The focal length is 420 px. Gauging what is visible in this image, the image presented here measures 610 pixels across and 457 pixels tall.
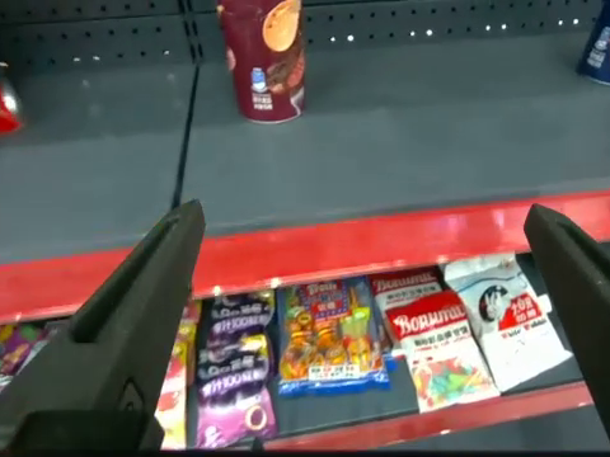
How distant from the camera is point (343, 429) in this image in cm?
57.0

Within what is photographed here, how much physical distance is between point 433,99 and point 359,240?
0.640 ft

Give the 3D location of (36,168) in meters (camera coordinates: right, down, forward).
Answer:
(-0.223, -0.050, 0.362)

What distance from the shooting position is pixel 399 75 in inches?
17.49

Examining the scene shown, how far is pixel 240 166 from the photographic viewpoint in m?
0.340

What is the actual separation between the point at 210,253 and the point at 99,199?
0.104 metres

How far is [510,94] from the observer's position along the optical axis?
39.8 centimetres

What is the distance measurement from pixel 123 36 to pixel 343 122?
0.288 m

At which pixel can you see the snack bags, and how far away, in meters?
(337,337), 0.630 meters

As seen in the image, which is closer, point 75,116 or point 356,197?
point 356,197

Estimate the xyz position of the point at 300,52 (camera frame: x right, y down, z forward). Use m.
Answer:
(-0.003, -0.150, 0.359)

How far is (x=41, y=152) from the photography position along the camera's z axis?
37.9 cm

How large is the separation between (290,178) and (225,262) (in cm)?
8.3

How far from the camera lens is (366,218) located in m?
0.287

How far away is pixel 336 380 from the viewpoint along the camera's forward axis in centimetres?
58.9

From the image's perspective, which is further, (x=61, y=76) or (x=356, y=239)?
(x=61, y=76)

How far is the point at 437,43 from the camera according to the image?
501 mm

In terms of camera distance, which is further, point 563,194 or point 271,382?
point 271,382
